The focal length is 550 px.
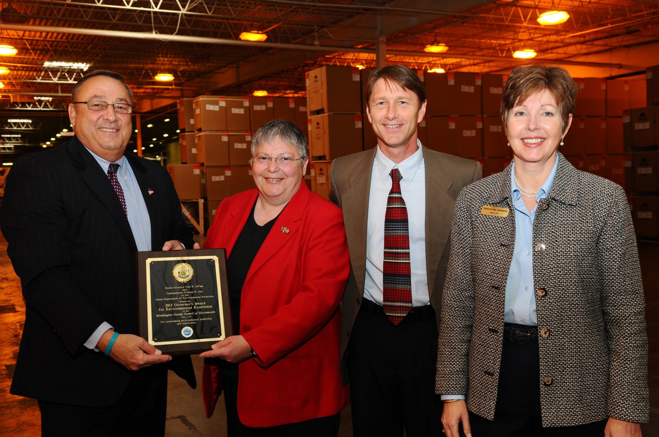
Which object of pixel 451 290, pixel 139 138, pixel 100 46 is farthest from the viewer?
pixel 139 138

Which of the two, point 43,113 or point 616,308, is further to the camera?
point 43,113

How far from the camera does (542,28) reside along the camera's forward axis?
1336 centimetres

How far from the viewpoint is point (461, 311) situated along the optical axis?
1.71 meters

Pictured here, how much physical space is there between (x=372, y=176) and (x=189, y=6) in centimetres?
899

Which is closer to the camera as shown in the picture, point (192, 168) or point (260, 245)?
point (260, 245)

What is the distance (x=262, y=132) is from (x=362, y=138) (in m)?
5.89

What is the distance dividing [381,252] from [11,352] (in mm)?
4474

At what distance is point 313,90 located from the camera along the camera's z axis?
25.3 feet

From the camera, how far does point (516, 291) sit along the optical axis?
1.57m

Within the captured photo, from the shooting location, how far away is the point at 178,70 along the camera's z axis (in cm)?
1794

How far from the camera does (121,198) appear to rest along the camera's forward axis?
2002mm

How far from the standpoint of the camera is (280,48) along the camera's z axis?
13594 millimetres

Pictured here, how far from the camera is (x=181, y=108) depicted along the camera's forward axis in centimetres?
1173

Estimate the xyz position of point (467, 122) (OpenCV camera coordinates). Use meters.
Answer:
(2.03, -1.41, 8.12)

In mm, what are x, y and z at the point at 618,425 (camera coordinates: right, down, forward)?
(761, 546, 1451)

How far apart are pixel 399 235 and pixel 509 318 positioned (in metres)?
0.60

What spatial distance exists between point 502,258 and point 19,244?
1.50 meters

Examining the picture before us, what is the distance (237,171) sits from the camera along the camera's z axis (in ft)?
34.2

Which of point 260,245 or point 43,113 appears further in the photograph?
point 43,113

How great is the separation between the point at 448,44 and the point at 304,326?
15.0 meters

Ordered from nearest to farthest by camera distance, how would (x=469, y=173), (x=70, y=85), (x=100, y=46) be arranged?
(x=469, y=173) < (x=100, y=46) < (x=70, y=85)

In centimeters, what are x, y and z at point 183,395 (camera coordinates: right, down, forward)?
(-106, 129, 403)
